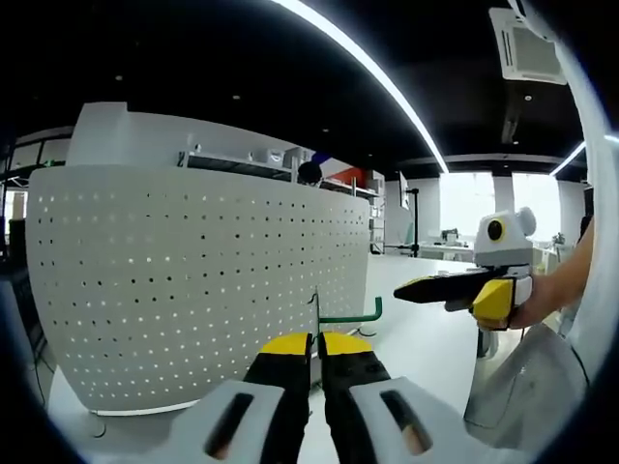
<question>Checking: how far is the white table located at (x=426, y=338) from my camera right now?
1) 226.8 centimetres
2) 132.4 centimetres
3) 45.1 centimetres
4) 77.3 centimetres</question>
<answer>3)</answer>
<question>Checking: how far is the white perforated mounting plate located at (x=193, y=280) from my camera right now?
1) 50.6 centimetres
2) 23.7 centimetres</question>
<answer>2)</answer>
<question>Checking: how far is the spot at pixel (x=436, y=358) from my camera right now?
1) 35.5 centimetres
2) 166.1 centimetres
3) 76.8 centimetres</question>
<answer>1)</answer>
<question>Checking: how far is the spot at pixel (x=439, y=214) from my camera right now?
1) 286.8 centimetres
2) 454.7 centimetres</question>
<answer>2)</answer>
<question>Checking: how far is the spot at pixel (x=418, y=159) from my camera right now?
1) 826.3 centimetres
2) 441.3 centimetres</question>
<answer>2)</answer>
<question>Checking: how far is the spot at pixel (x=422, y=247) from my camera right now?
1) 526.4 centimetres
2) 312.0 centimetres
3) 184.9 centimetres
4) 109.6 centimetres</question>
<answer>2)</answer>
